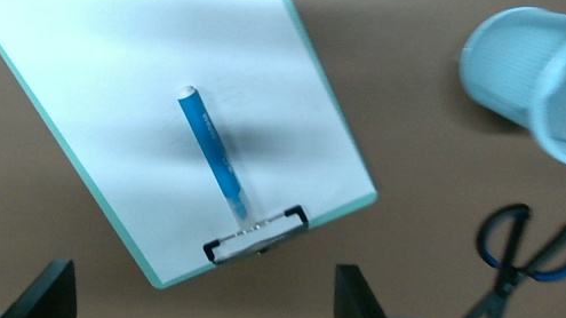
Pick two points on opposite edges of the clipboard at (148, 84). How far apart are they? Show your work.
Physical size ≈ 22.1 cm
Opposite edges: (50, 130), (297, 16)
Size in the image = √((297 - 50)² + (130 - 16)²) = 272 px
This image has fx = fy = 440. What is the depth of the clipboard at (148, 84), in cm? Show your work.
Depth = focal length · physical size / size in the image = 440 · 22.1 / 272 = 35.8 cm
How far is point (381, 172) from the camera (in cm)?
37.4
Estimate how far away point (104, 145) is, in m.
0.370
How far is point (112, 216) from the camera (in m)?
0.391
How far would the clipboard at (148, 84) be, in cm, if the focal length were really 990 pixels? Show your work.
Depth = focal length · physical size / size in the image = 990 · 22.1 / 272 = 80.4 cm
